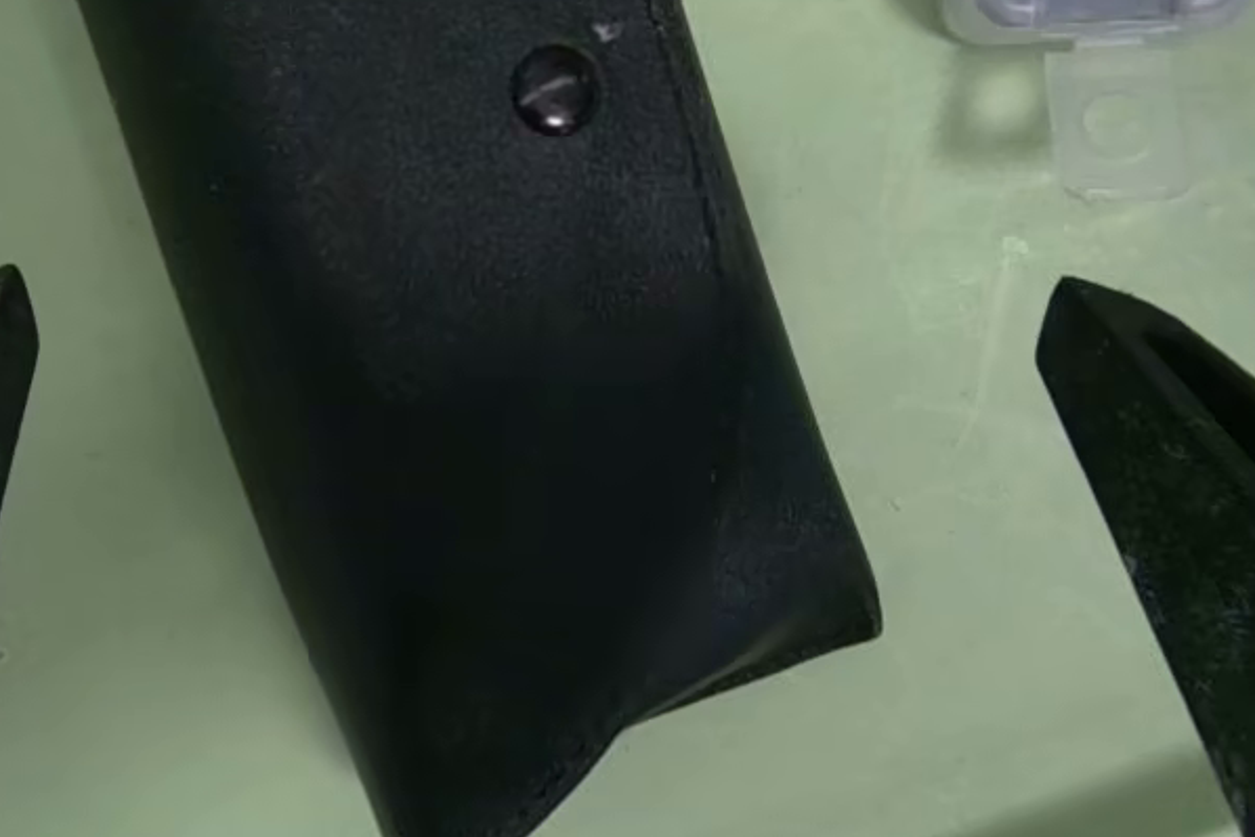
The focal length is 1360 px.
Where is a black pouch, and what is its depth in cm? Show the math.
Location: (445, 229)
Edge pixels: (166, 257), (703, 84)
Span in the image = √((703 - 166)² + (257 - 84)²) = 564 px
Physical span ≈ 6.6 cm
Distance = focal length × physical span / span in the image = 1360 × 6.6 / 564 = 15.9 cm
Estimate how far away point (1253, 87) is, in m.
0.177
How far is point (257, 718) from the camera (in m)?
0.202
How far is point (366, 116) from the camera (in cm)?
15.3
